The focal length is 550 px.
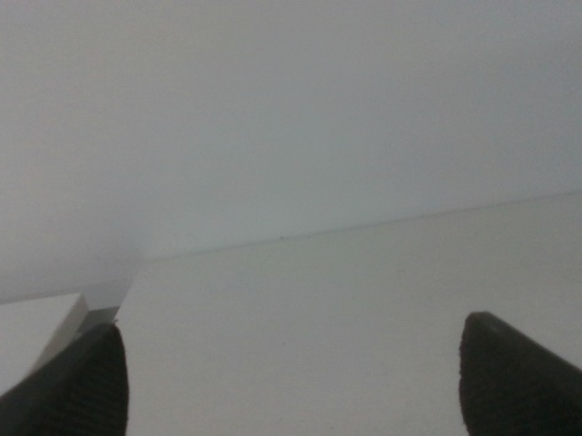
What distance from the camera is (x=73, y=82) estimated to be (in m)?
0.585

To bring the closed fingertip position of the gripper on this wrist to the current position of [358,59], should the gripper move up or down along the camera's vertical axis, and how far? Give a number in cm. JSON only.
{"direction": "up", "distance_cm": 19.4}

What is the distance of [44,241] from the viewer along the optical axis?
66.2cm

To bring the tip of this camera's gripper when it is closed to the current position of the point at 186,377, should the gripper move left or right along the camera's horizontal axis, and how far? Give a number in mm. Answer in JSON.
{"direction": "left", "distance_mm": 86}

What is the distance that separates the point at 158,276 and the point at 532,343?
56.0 cm

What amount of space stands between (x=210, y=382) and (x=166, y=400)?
35 mm

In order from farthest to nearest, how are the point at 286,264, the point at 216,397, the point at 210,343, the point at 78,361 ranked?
1. the point at 286,264
2. the point at 210,343
3. the point at 216,397
4. the point at 78,361

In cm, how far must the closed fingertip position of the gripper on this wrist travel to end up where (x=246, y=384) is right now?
31.8

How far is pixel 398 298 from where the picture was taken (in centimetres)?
49.3

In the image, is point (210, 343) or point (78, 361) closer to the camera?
point (78, 361)

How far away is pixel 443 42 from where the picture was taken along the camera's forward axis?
56.7 cm

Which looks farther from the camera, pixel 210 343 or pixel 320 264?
pixel 320 264

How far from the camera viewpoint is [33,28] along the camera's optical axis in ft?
1.848

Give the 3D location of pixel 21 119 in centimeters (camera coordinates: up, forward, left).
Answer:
(10.9, 60.0, 29.6)

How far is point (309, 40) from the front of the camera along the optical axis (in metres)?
0.568

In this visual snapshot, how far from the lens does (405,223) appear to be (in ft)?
2.087

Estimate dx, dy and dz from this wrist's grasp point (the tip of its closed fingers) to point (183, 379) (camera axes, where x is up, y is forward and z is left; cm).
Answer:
(-10.0, 31.9, 8.7)

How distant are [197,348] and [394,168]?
0.299 m

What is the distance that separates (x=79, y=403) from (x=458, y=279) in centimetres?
45.6

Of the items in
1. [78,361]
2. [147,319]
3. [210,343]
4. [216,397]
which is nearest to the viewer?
[78,361]

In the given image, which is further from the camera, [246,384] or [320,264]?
[320,264]

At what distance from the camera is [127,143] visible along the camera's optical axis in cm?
61.2

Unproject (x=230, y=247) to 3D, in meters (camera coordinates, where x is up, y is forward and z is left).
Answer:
(-0.036, 0.658, 0.072)

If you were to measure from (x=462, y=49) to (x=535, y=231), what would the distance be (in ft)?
0.661

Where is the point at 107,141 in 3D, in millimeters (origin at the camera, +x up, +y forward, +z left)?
(86, 612, 205)

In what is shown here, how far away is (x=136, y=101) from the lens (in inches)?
23.36

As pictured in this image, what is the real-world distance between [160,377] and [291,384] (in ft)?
0.369
